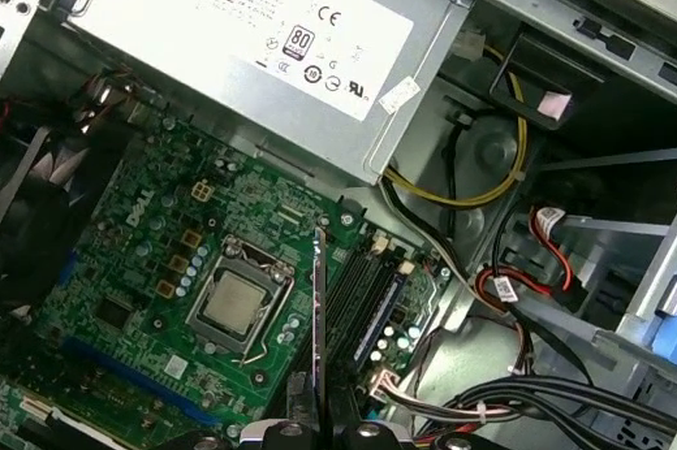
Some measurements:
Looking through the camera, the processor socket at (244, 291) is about 13.0 inches away.
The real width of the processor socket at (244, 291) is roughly 1.9 inches.
